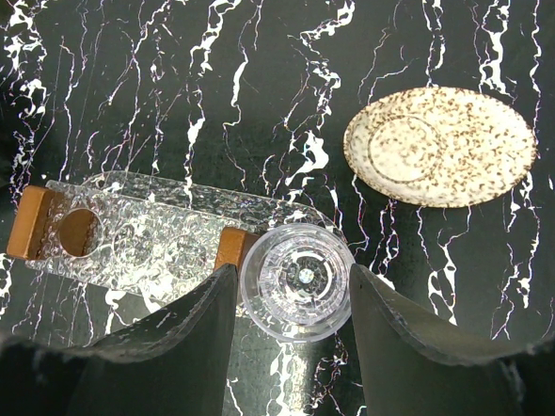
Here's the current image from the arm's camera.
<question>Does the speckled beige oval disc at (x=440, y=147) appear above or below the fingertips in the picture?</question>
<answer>above</answer>
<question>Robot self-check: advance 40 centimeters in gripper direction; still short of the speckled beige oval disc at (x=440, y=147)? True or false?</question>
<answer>false</answer>
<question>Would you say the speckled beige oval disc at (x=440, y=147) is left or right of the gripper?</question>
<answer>right</answer>
